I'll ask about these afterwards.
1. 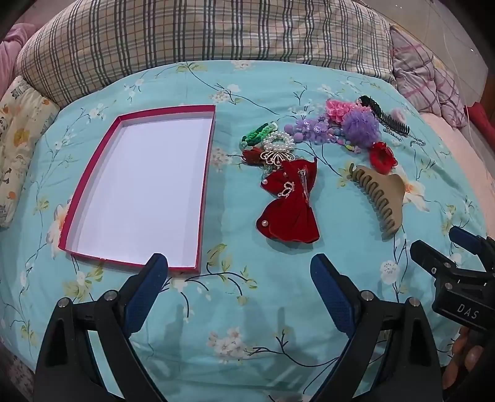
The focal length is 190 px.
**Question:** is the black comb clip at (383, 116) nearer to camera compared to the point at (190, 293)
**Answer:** No.

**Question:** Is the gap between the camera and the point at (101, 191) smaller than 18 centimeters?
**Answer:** No.

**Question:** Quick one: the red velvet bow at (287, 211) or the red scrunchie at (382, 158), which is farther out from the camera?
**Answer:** The red scrunchie.

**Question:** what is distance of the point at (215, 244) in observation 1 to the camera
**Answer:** 21.3 centimeters.

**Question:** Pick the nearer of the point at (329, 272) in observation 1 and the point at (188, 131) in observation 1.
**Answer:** The point at (329, 272) in observation 1.

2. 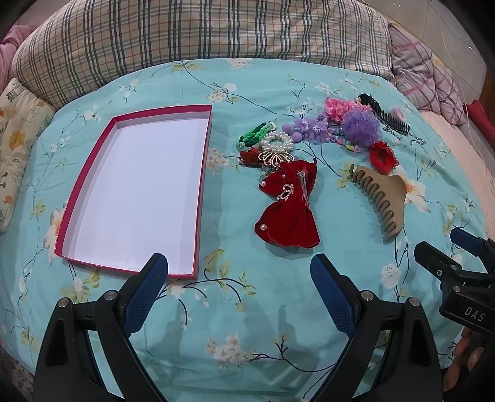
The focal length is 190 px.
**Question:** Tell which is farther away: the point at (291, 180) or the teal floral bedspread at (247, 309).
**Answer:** The point at (291, 180).

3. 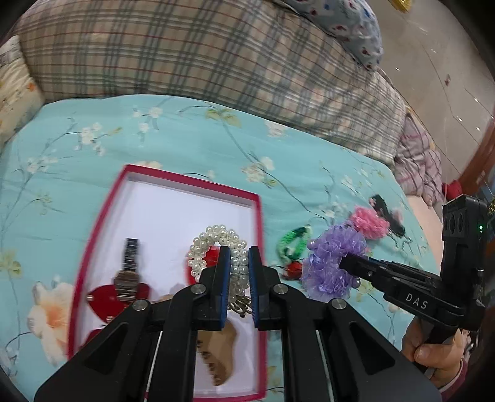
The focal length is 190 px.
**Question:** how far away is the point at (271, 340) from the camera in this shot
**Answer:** 19.1 centimeters.

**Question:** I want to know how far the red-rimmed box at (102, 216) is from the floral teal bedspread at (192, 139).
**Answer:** 20.0 centimeters.

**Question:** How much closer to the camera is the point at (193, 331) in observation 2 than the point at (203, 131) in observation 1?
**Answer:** 16.1 centimeters.

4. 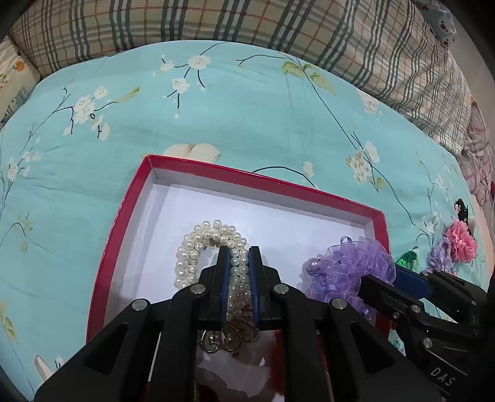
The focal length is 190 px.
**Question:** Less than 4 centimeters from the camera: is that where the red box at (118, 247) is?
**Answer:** No.

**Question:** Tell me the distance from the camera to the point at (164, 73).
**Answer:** 16.1 centimeters.

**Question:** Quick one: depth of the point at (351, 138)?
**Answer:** 19.4 centimeters.

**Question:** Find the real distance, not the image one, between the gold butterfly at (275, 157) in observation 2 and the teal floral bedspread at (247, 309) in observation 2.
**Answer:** 20.3 centimeters.

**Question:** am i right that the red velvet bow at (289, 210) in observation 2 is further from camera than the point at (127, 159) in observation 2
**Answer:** No.

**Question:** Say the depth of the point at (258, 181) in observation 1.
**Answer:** 26.8 centimeters.

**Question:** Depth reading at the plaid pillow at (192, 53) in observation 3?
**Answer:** 28.0 centimeters.

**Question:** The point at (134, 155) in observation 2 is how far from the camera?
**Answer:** 27.9 centimeters.

